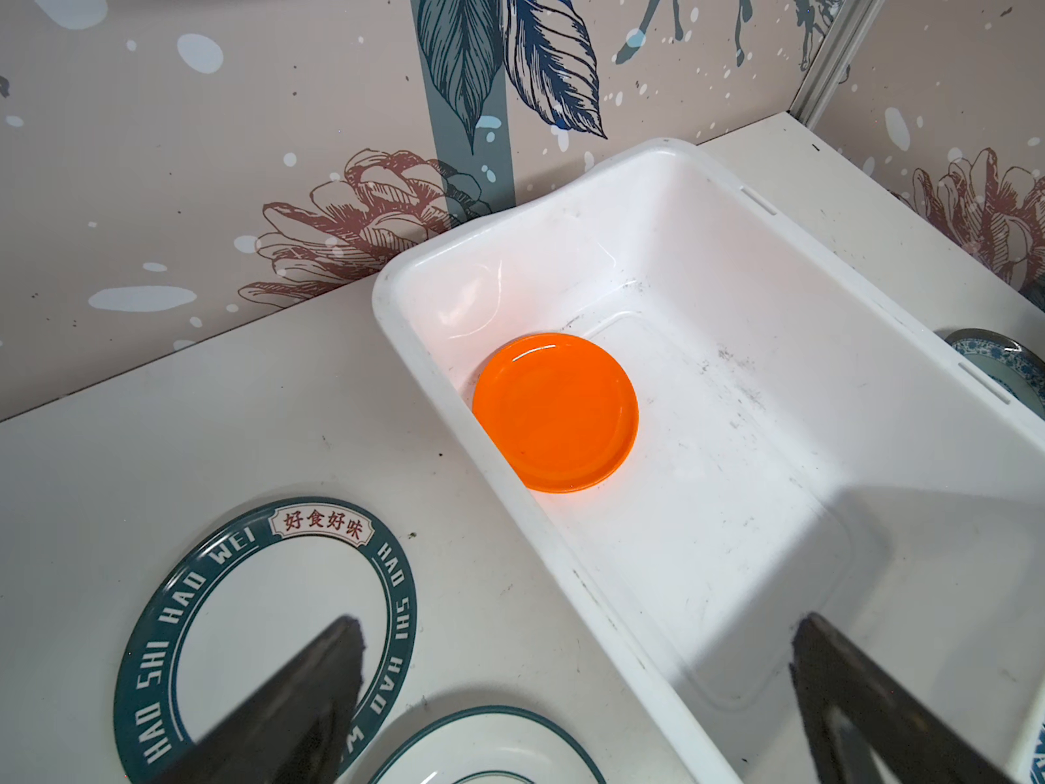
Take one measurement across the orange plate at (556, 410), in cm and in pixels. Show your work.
Physical span ~ 15.2 cm
Edge pixels: (511, 342), (609, 476)
Apparent span = sqrt((609 - 511)**2 + (476 - 342)**2) = 166 px
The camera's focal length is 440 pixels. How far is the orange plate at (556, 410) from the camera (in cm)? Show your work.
Depth = focal length * physical span / apparent span = 440 * 15.2 / 166 = 40.3 cm
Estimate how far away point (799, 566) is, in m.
0.378
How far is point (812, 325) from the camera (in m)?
0.376
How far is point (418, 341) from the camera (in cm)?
27.2
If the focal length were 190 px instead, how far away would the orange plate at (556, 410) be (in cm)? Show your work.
Depth = focal length * physical span / apparent span = 190 * 15.2 / 166 = 17.4 cm
